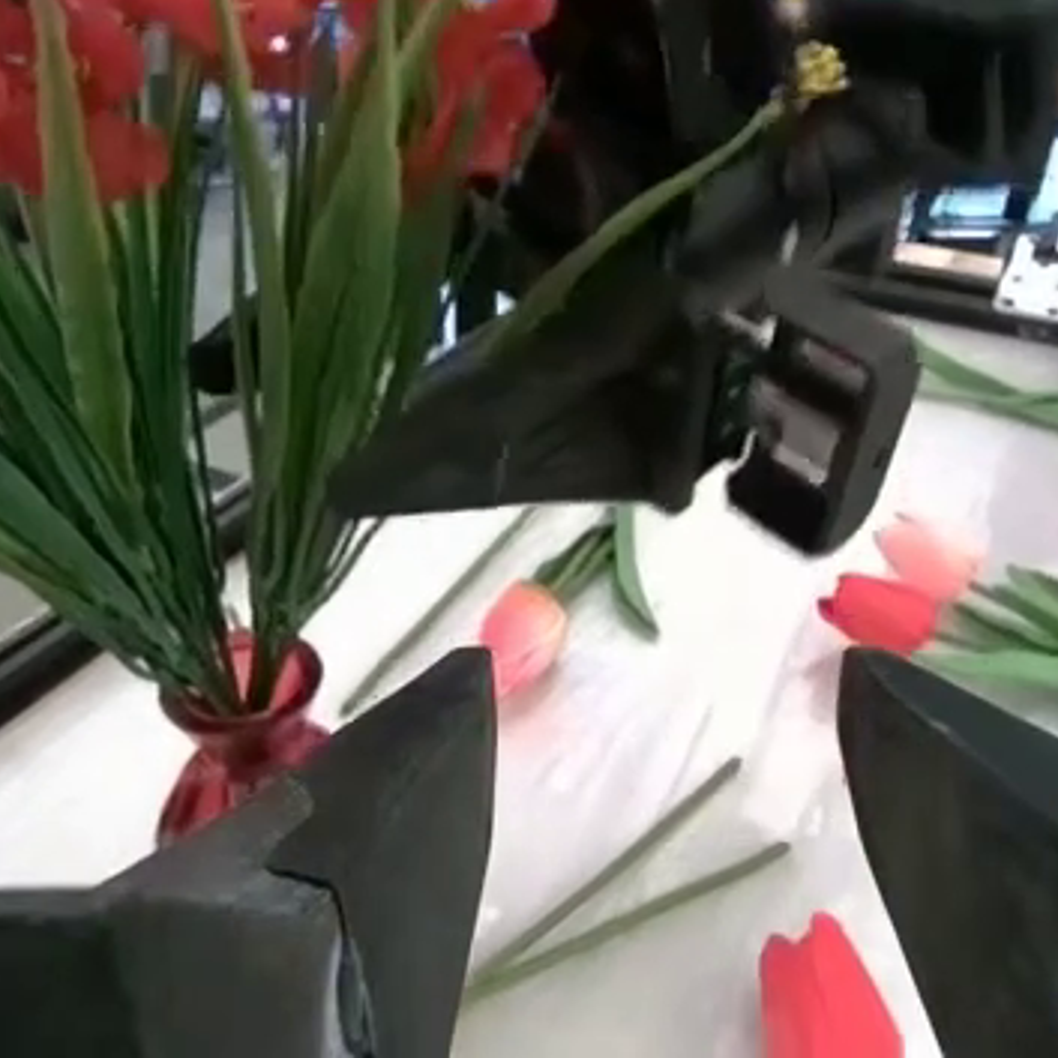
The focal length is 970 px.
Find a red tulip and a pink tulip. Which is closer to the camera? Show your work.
Red tulip: pixel (825, 1014), depth ≈ 24.7 cm
Pink tulip: pixel (933, 558), depth ≈ 42.6 cm
Comparison: 24.7 < 42.6
Closer to the camera: red tulip
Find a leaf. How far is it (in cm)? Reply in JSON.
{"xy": [624, 576], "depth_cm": 43.8}
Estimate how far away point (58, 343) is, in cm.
16.3
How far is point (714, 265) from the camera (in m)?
0.189
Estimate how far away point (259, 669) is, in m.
0.213
